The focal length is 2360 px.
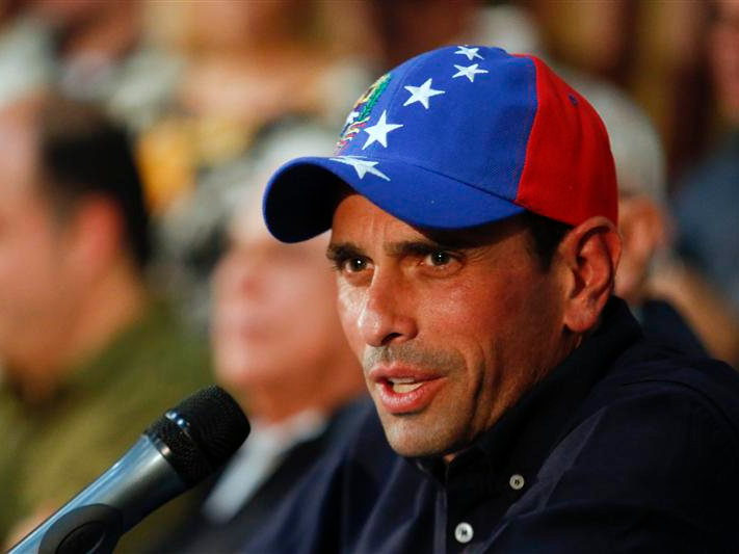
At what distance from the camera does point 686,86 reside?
5980 millimetres

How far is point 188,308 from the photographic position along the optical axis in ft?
23.7

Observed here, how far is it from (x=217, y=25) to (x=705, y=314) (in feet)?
8.51

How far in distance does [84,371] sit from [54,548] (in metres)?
5.17

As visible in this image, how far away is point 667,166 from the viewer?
5844 mm

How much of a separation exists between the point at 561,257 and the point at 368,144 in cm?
27

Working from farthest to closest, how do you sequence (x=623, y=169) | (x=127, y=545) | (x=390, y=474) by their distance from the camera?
(x=127, y=545)
(x=623, y=169)
(x=390, y=474)

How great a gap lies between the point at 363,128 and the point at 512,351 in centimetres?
35

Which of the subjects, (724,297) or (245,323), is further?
(245,323)

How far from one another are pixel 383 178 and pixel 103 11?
5.43 meters

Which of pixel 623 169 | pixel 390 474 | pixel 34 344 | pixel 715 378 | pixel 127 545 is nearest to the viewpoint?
pixel 715 378

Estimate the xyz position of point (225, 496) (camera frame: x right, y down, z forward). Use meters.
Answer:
(-0.38, 0.58, 6.25)

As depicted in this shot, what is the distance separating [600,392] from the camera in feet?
9.09

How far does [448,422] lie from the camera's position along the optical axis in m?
2.76

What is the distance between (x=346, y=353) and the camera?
21.1 feet

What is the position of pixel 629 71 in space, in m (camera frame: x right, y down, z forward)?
(0.67, -0.53, 6.07)

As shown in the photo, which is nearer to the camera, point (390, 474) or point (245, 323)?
point (390, 474)

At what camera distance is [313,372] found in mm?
6531

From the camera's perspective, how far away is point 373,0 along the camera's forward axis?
701cm

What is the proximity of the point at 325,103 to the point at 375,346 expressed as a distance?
427cm

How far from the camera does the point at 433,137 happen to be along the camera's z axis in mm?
2791

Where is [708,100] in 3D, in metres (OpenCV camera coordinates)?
(0.85, -0.44, 5.91)

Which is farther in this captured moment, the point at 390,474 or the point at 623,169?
the point at 623,169
